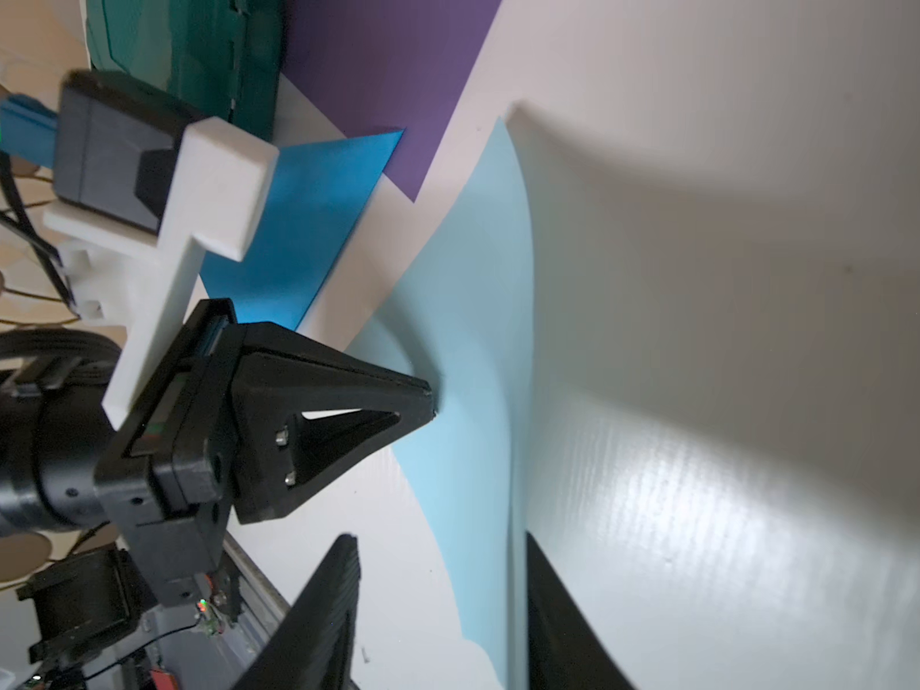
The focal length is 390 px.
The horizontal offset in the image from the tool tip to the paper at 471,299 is 2 centimeters to the right.
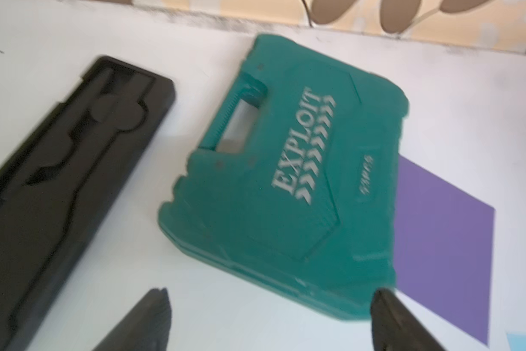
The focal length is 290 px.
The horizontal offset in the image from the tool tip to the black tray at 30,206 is 19 centimeters to the left.
